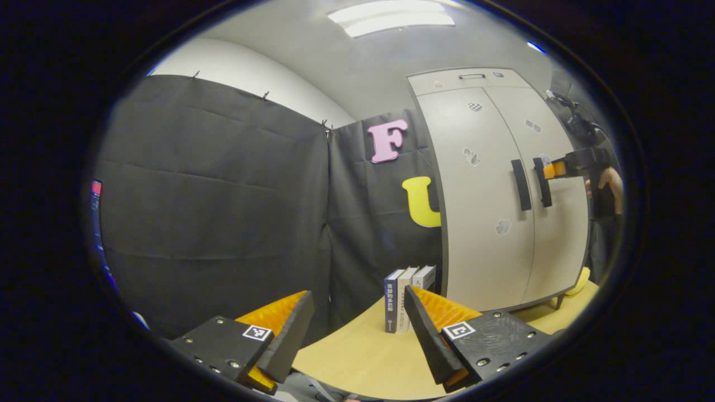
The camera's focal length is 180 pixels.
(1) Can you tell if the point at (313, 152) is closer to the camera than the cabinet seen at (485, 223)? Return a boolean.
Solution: false
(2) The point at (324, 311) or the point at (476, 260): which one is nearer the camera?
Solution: point at (476, 260)
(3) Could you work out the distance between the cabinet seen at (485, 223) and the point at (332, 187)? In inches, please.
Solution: 41.2
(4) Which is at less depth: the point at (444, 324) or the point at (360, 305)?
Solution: point at (444, 324)
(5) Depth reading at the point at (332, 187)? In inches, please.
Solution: 50.1
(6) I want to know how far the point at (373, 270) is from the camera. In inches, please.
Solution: 44.4
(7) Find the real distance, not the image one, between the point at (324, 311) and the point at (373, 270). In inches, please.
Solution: 19.2
